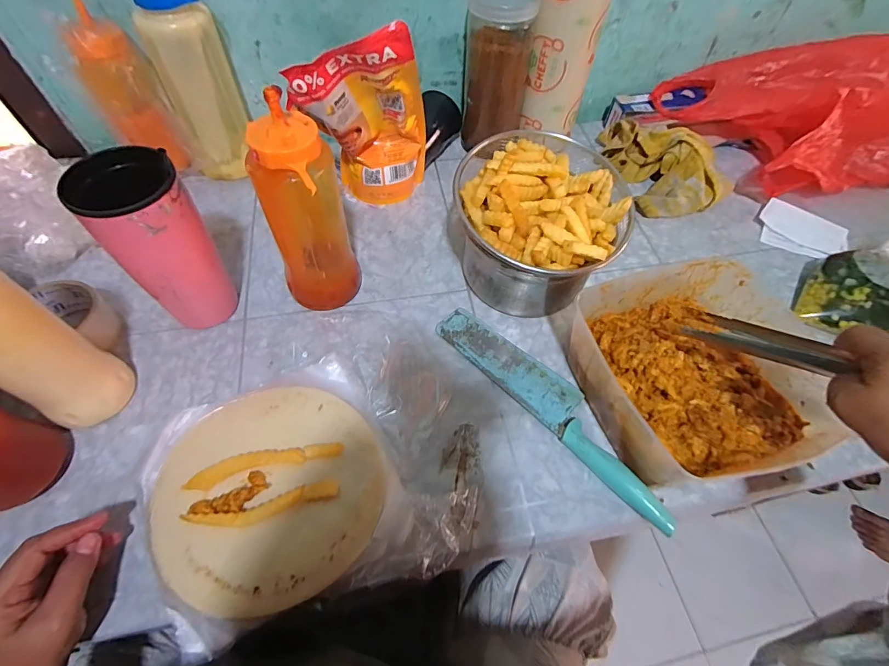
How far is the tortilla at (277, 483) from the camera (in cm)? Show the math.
Edge pixels: (148, 499), (386, 499)
True span ≈ 21.1 cm
Apparent span = 386 - 148 = 238 px
Focal length ≈ 420 px
Depth = focal length * true span / apparent span = 420 * 21.1 / 238 = 37.2 cm
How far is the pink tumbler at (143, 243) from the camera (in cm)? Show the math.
Edge pixels: (88, 155), (232, 314)
True span ≈ 21.6 cm
Apparent span = sqrt((232 - 88)^2 + (314 - 155)^2) = 215 px
Depth = focal length * true span / apparent span = 420 * 21.6 / 215 = 42.2 cm
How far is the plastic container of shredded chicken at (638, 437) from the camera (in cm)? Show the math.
Edge pixels: (654, 268), (741, 478)
True span ≈ 23.2 cm
Apparent span = sqrt((741 - 654)^2 + (478 - 268)^2) = 227 px
Depth = focal length * true span / apparent span = 420 * 23.2 / 227 = 42.9 cm
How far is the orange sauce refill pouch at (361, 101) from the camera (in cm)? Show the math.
Edge pixels: (336, 47), (402, 201)
True span ≈ 20.6 cm
Apparent span = sqrt((402 - 336)^2 + (201 - 47)^2) = 168 px
Depth = focal length * true span / apparent span = 420 * 20.6 / 168 = 51.5 cm
